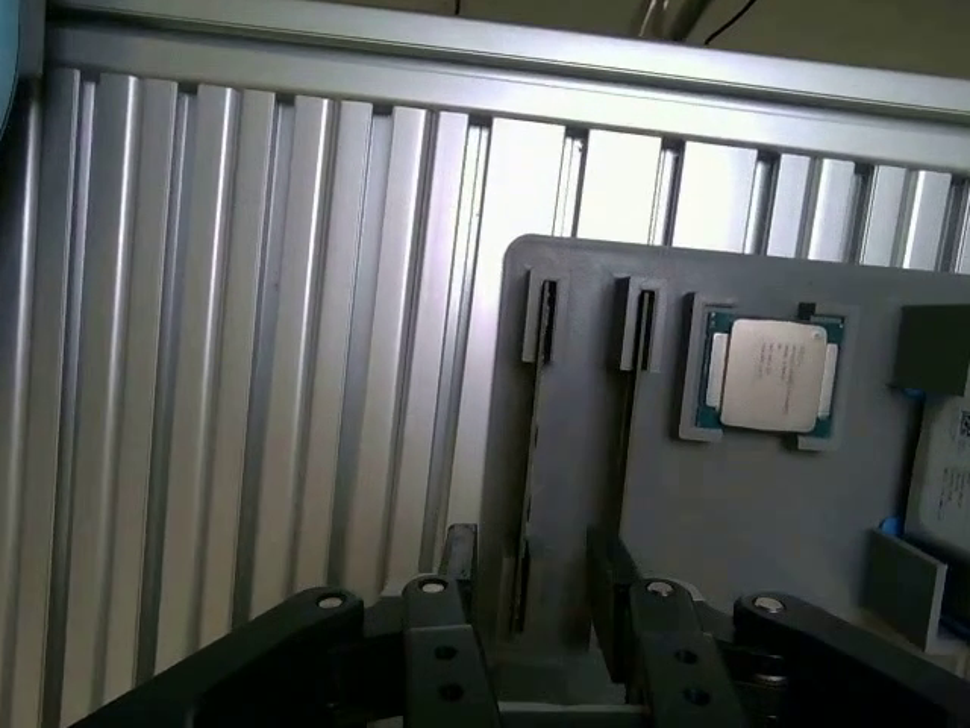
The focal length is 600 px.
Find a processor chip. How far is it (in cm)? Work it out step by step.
Pixel: (773, 390)
Edges: (770, 429), (782, 321)
Span in the image = √((782 − 770)² + (429 − 321)²) = 109 px
Actual span ≈ 4.2 cm
Depth = focal length × actual span ÷ span in the image = 600 × 4.2 ÷ 109 = 23.1 cm
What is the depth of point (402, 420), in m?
0.251
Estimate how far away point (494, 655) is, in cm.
25.1
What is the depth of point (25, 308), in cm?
24.8
